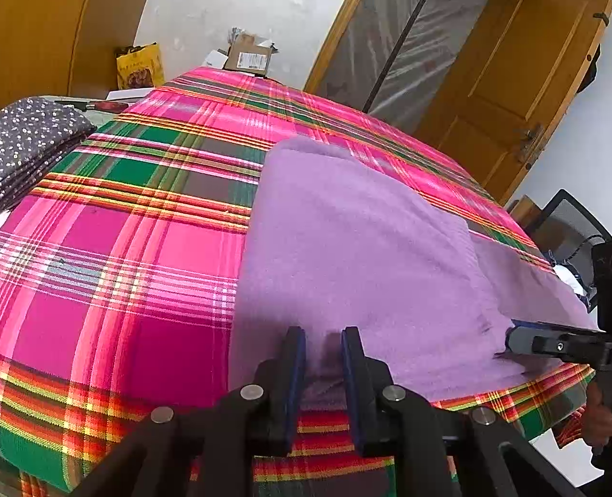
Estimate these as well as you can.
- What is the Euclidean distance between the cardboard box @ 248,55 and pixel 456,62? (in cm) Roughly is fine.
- About 132 cm, straight-line.
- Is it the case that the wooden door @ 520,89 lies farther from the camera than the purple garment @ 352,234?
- Yes
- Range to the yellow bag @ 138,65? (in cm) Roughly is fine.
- 99 cm, roughly.
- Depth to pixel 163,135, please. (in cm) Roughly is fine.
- Its depth is about 25 cm.
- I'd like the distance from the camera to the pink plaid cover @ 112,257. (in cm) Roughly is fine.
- 14 cm.
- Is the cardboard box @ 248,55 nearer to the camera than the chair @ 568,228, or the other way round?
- The nearer one is the chair.
